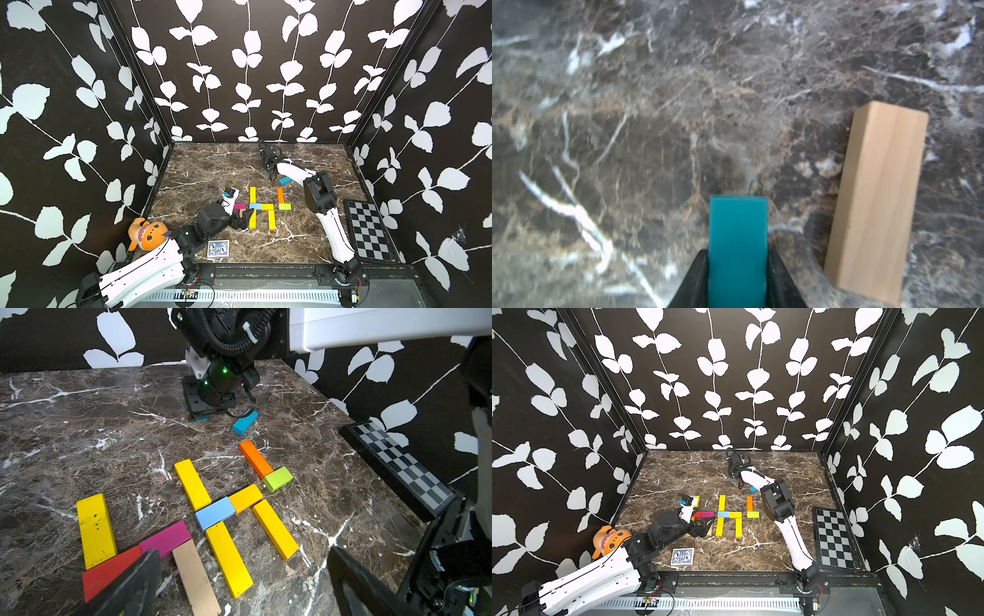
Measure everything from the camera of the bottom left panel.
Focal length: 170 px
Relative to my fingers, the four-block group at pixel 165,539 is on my left.
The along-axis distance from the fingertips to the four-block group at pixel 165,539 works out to 0.103 metres.
